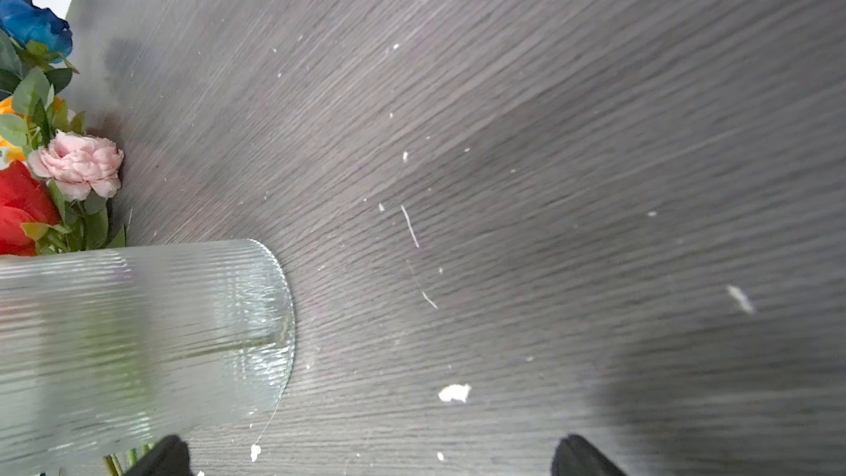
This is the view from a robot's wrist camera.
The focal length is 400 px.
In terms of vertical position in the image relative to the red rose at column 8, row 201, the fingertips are further down.
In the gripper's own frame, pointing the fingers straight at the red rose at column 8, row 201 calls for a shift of 28 cm to the left and 4 cm down.
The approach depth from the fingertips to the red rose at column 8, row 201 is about 22 cm.
